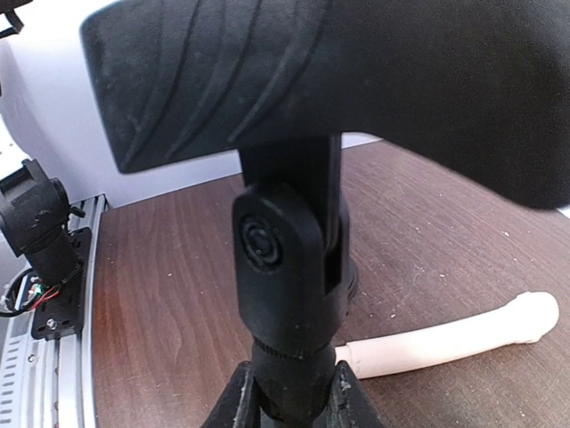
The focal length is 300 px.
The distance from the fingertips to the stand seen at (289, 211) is 2.8 inches.
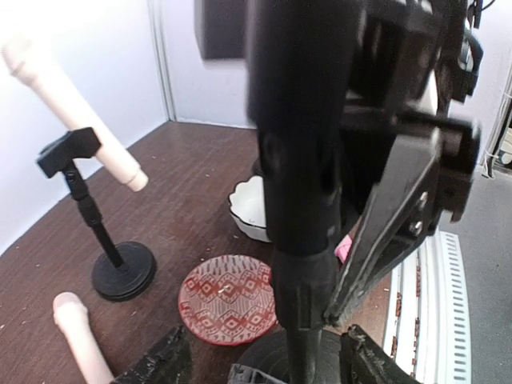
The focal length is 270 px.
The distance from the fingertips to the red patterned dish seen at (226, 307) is 9.7 inches.
